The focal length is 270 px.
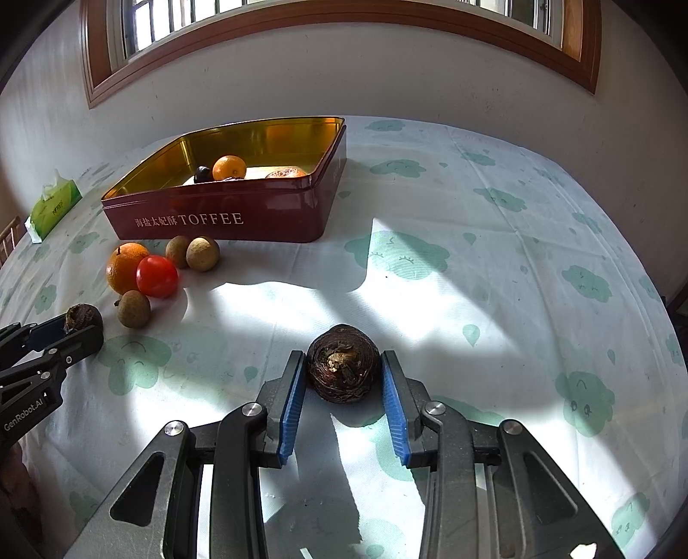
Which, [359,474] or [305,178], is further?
[305,178]

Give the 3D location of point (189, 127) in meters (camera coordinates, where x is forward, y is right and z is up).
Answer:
(0.546, -0.432, 0.461)

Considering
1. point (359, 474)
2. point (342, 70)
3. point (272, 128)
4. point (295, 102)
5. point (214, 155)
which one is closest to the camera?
point (359, 474)

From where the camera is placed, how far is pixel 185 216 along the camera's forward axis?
176 millimetres

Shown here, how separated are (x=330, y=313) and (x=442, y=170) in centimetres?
23.4

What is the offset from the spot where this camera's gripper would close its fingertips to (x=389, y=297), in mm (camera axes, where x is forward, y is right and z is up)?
(26, 27, 33)

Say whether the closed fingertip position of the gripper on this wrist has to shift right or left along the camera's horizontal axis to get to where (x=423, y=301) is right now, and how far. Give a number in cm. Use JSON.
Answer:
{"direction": "right", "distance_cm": 4.7}

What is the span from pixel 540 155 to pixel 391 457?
0.59 metres

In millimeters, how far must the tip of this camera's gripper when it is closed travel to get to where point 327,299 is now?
42

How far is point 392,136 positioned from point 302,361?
1.209 ft

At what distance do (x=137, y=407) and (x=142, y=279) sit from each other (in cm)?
8.2

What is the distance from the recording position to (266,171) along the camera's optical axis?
0.27 meters

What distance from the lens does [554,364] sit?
0.394 ft

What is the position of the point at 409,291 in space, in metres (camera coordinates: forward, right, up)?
(0.158, 0.041, 0.000)

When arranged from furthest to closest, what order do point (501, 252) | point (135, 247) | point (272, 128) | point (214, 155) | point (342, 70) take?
point (342, 70)
point (214, 155)
point (272, 128)
point (501, 252)
point (135, 247)

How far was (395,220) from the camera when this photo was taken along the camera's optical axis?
0.20 meters

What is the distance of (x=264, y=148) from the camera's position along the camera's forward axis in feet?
0.98

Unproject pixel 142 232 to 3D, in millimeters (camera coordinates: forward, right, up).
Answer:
(194, -191, 56)

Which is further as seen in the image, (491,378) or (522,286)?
(522,286)

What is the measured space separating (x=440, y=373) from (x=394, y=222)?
124 mm

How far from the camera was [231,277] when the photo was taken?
0.548 feet

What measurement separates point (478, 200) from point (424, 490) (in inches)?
9.91

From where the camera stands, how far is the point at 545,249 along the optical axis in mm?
188

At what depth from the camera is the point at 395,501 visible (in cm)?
8.5

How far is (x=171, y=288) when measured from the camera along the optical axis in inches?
5.96

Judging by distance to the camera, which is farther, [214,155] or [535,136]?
[535,136]

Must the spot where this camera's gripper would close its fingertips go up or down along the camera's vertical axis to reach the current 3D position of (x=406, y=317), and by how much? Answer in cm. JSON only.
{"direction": "up", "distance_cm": 2.2}
